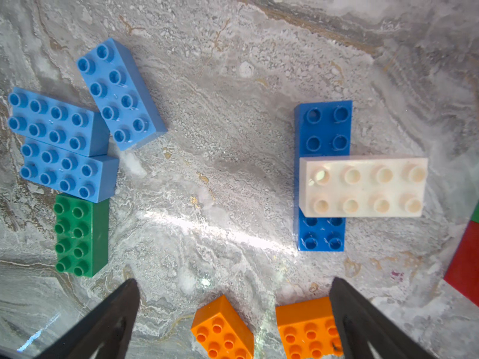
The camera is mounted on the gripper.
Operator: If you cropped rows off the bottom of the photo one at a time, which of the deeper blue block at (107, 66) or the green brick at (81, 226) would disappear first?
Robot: the green brick
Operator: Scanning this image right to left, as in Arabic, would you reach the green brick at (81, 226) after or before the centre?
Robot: after
